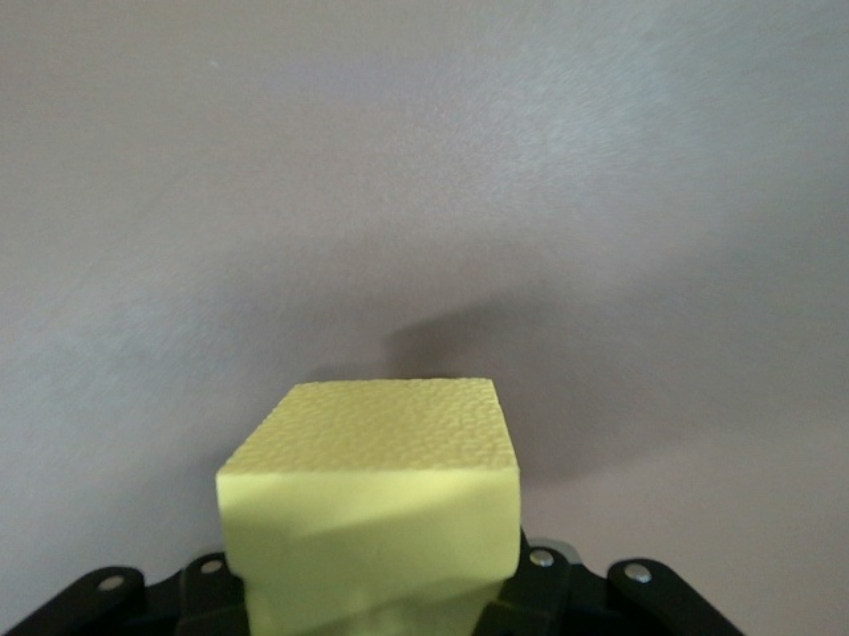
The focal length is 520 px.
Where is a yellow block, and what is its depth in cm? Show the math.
Position in the image: (369, 497)
Edges: (219, 507), (519, 507)
Apparent size = 519 − 219 = 300 px
Real size ≈ 5.9 cm
Distance = focal length × real size / apparent size = 520 × 5.9 / 300 = 10.2 cm
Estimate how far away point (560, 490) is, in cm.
20.1
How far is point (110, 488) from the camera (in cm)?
21.3
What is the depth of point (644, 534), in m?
0.203
